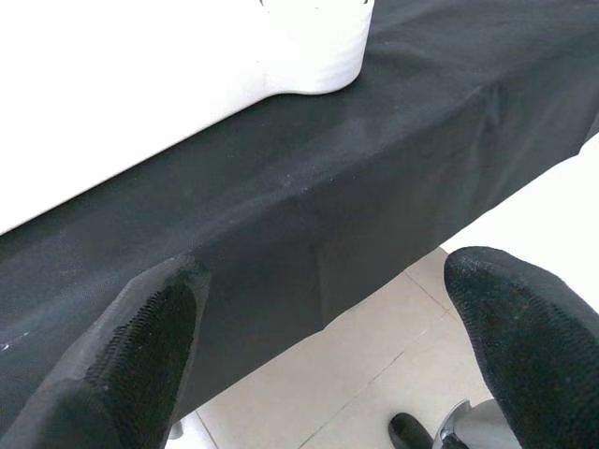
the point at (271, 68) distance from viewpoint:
19.0 cm.
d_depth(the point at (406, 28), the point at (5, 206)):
9.4 cm.
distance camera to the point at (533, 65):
22.6 cm.
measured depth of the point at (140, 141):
17.9 cm.
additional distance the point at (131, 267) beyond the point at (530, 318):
8.5 cm.
